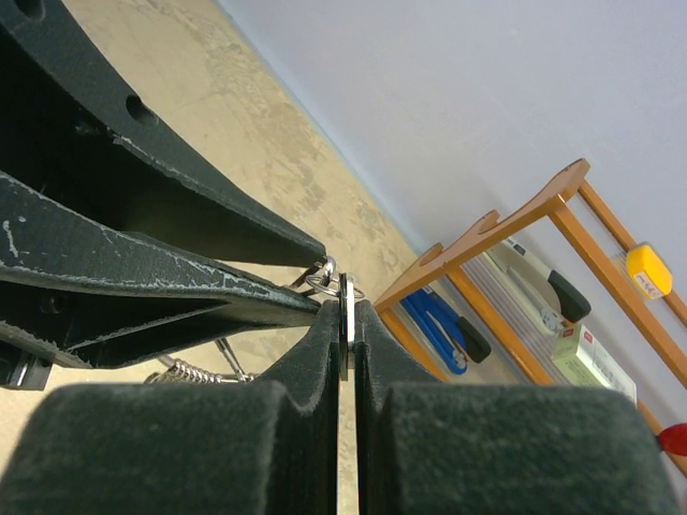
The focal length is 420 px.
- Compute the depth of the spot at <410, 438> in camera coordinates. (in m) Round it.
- Roughly 0.03 metres.
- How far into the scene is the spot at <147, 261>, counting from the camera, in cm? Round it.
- About 10 centimetres.
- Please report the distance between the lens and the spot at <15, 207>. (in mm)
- The depth is 80 millimetres.
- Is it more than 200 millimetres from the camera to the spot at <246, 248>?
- no
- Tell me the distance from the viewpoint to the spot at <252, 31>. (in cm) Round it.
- Approximately 71 centimetres.
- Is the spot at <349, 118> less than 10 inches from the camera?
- no
